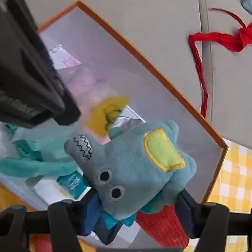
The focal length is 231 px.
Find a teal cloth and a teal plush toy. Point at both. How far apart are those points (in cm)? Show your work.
Teal cloth: pixel (35, 165), depth ~ 25.6 cm
Teal plush toy: pixel (133, 165), depth ~ 13.1 cm
Difference across the image ~ 12.3 cm
Depth difference = 25.6 - 13.1 = 12.5 cm
Straight-line distance = sqrt(difference across the image**2 + depth difference**2) = sqrt(12.3**2 + 12.5**2) = 17.5 cm
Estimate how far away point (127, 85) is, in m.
0.336
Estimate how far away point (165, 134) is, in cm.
14.2
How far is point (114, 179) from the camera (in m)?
0.131
